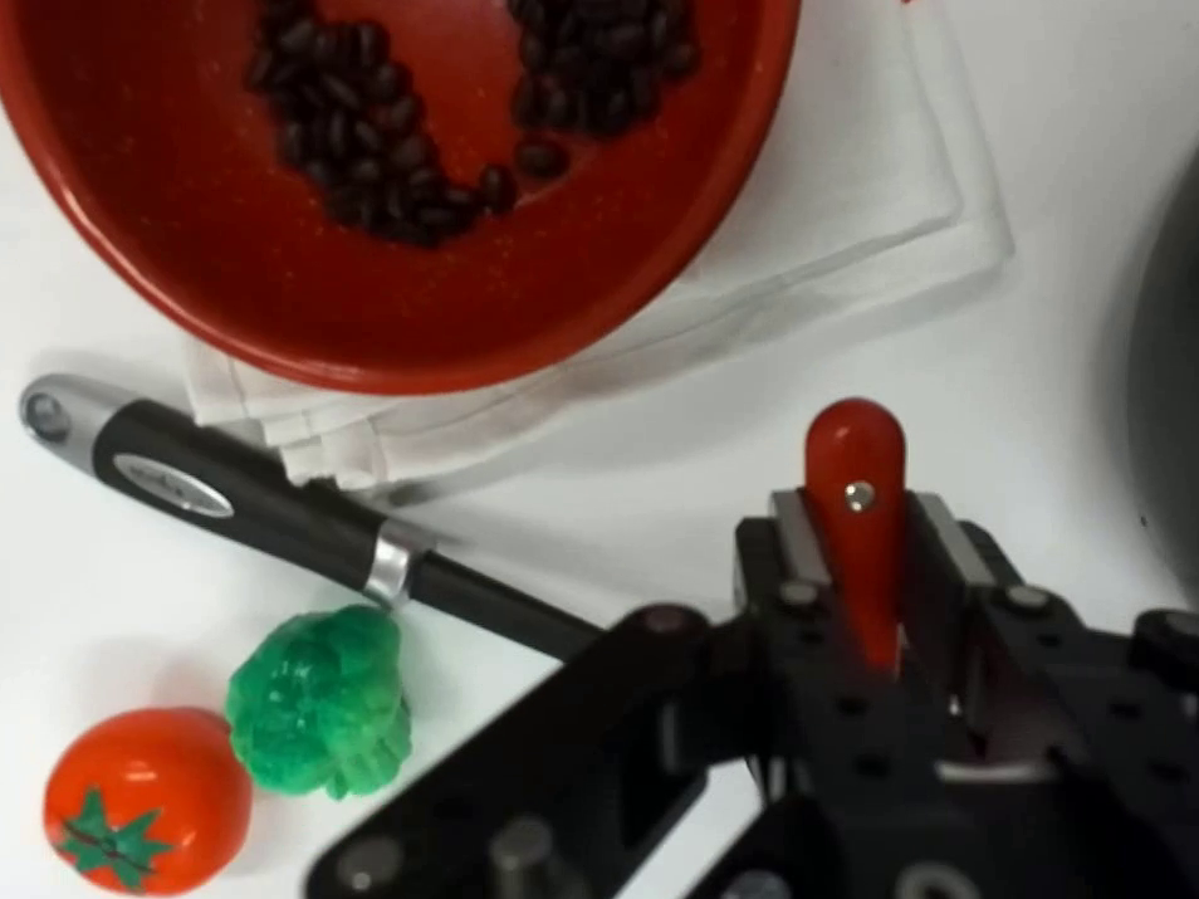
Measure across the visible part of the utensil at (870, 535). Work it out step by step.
True size ≈ 1.5 cm
Edge pixels: (818, 534), (904, 536)
Size in pixels = sqrt((904 - 818)^2 + (536 - 534)^2) = 86 px
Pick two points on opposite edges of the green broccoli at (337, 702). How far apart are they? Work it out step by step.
True size ≈ 5.0 cm
Edge pixels: (225, 715), (405, 695)
Size in pixels = sqrt((405 - 225)^2 + (715 - 695)^2) = 181 px
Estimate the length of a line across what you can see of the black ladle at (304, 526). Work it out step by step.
True size ≈ 2.3 cm
Edge pixels: (288, 563), (322, 488)
Size in pixels = sqrt((322 - 288)^2 + (563 - 488)^2) = 82 px
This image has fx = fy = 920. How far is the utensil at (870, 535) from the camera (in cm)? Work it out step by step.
Depth = focal length * true size / size in pixels = 920 * 1.5 / 86 = 16.0 cm
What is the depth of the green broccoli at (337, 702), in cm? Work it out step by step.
Depth = focal length * true size / size in pixels = 920 * 5.0 / 181 = 25.4 cm
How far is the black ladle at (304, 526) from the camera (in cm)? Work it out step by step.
Depth = focal length * true size / size in pixels = 920 * 2.3 / 82 = 25.8 cm
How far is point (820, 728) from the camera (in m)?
0.095
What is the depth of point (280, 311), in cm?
20.1
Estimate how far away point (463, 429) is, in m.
0.266
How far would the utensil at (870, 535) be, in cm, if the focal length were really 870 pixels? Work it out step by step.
Depth = focal length * true size / size in pixels = 870 * 1.5 / 86 = 15.2 cm
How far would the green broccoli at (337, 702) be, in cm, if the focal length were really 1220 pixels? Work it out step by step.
Depth = focal length * true size / size in pixels = 1220 * 5.0 / 181 = 33.7 cm
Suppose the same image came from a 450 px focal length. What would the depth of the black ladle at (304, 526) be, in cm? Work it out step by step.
Depth = focal length * true size / size in pixels = 450 * 2.3 / 82 = 12.6 cm
